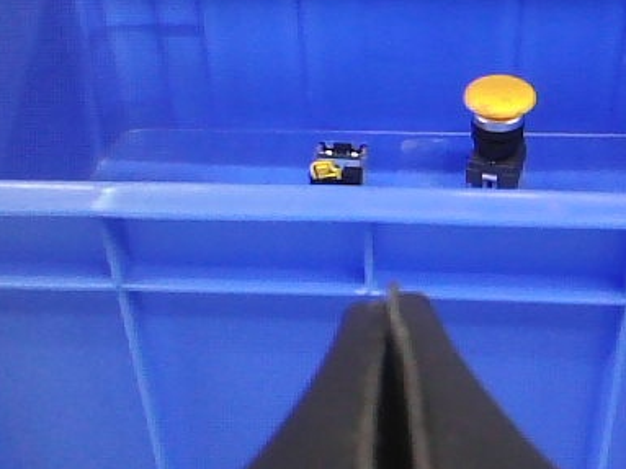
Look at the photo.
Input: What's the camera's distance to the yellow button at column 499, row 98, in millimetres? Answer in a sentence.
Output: In this image, the depth of the yellow button at column 499, row 98 is roughly 434 millimetres.
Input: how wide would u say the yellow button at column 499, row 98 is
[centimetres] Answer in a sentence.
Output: The breadth of the yellow button at column 499, row 98 is about 3.8 centimetres.
